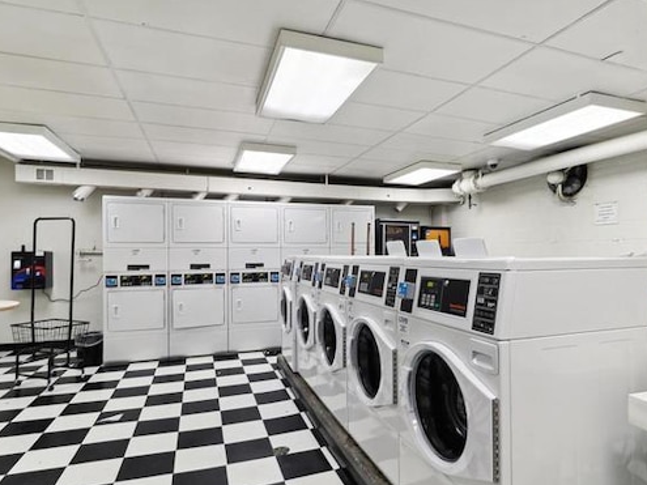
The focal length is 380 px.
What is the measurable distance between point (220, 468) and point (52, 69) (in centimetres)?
274

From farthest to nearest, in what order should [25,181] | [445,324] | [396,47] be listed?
[25,181] > [396,47] > [445,324]

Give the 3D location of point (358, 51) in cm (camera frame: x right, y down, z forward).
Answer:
(20, -106, 216)

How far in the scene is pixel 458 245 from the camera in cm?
181

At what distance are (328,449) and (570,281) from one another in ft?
6.40

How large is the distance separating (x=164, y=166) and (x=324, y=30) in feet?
13.4

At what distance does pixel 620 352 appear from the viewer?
4.43ft

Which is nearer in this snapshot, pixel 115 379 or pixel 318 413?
pixel 318 413

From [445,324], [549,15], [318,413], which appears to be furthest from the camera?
[318,413]

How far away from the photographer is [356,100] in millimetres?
3016

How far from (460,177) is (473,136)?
1.89 m

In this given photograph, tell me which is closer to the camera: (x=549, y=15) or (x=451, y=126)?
(x=549, y=15)

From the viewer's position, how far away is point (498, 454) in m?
1.18

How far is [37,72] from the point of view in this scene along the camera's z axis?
2.66 metres

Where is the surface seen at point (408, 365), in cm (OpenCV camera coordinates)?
(37, 54, 162)

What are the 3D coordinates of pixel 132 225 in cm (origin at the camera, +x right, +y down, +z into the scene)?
(-231, -20, 483)

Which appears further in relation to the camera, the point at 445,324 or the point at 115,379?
the point at 115,379

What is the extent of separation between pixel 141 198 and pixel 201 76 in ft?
8.81

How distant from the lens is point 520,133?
135 inches

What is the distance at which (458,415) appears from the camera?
5.10 ft

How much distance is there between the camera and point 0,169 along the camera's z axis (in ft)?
17.1

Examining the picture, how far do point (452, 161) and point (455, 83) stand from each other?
7.71 ft

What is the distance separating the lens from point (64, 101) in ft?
10.3
